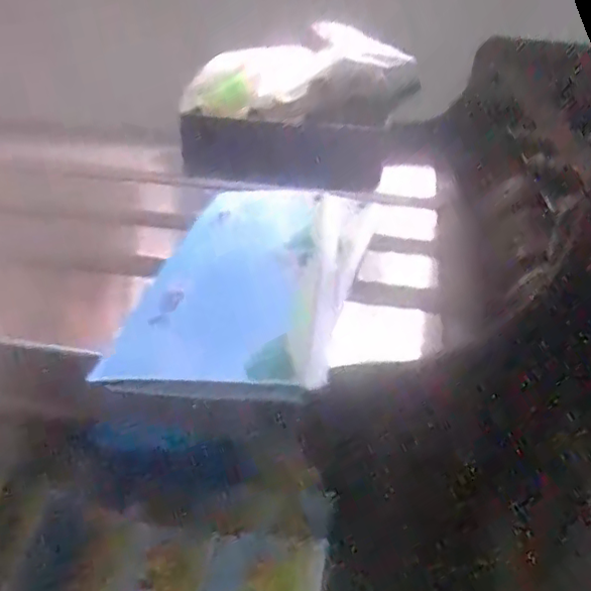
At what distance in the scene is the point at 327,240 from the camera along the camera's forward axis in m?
0.45

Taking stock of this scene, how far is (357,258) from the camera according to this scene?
1.452ft

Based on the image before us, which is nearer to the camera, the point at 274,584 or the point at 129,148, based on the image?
the point at 129,148

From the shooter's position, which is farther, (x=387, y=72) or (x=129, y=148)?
(x=387, y=72)

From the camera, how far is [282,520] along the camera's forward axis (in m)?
0.78

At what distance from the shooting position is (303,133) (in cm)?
68.9

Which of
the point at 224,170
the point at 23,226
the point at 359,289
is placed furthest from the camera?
the point at 224,170

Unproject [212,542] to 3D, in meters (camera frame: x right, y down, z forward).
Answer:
(-0.107, 0.316, 0.771)

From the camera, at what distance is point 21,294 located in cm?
68.9

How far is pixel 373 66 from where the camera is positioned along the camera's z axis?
0.72 metres

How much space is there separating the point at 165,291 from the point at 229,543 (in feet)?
1.71

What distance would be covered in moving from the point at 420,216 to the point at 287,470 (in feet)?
1.29

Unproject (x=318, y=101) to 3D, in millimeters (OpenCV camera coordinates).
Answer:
(26, -221, 687)

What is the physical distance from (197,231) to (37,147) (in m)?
0.31

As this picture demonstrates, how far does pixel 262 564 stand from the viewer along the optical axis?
0.76 m

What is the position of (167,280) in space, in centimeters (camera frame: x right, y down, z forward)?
(-8.0, -0.9, 37.8)

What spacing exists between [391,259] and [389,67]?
0.38 meters

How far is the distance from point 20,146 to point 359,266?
1.381 ft

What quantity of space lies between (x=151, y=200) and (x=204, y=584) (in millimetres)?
479

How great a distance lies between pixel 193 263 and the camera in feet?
1.28

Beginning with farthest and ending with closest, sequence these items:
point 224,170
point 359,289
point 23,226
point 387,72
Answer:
point 387,72, point 224,170, point 23,226, point 359,289

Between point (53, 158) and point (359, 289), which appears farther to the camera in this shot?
point (53, 158)

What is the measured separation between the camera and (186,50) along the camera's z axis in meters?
0.40
